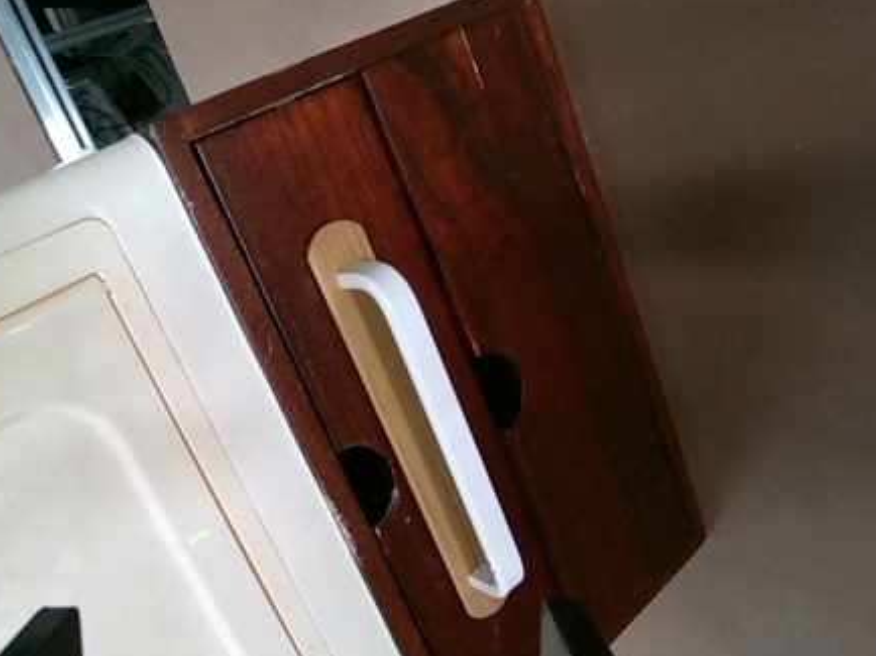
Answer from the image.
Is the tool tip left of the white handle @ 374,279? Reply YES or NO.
YES
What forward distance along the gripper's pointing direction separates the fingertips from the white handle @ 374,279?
15.5 centimeters
